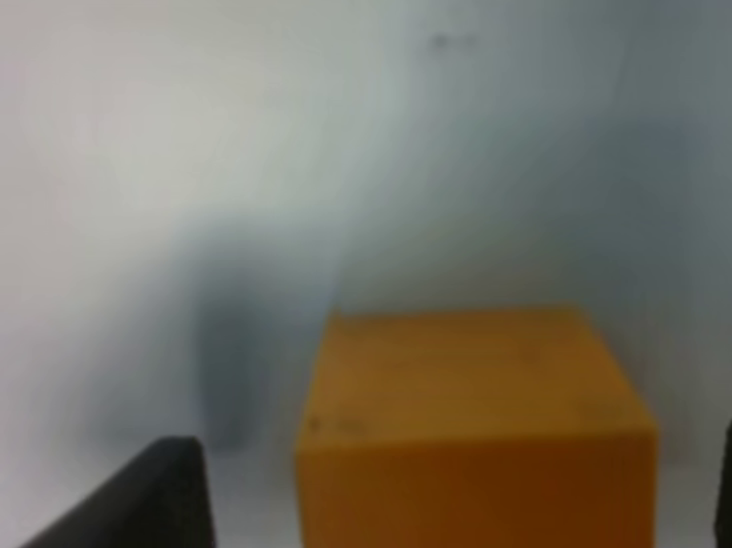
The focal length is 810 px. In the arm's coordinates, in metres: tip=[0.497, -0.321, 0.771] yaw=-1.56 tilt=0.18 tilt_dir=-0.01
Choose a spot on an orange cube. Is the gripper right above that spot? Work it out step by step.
Orange cube: pixel (476, 426)
Going straight down, the gripper lands at: (446, 467)
Offset right in the image: about 0.001 m
Offset up in the image: about 0.018 m
Image right, in the arm's axes = (cos(yaw), sin(yaw)) = (cos(-1.56), sin(-1.56)) = (0.011, -1.000)
Image up, in the arm's axes = (-sin(yaw), cos(yaw)) = (1.000, 0.011)
Move = offset right * image right + offset up * image up = 0.001 * (0.011, -1.000) + 0.018 * (1.000, 0.011) = (0.018, -0.001) m
Goal = tip + move = (0.497, -0.321) + (0.018, -0.001) = (0.515, -0.322) m
Length of the move = sqrt(0.018^2 + (-0.001)^2) = 0.018 m
Lined up (within 0.02 m)? 0.018 < 0.02, so yes
